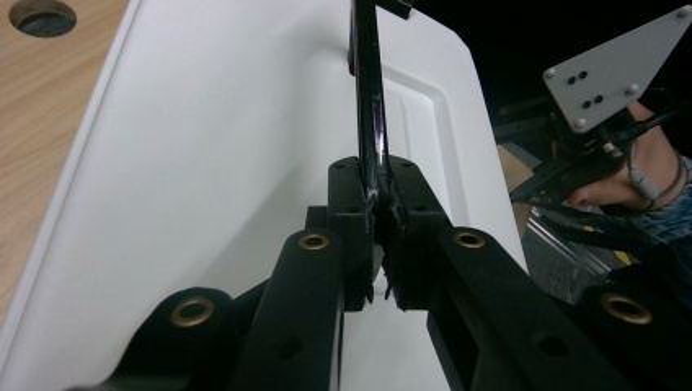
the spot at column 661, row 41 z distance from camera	0.208 metres
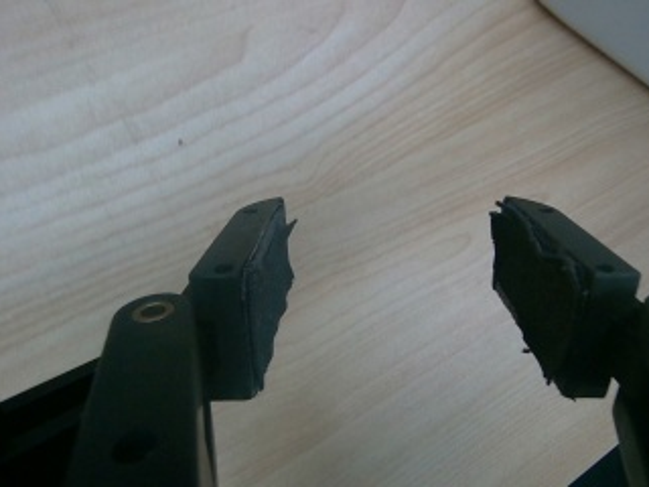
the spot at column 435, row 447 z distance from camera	0.192 metres
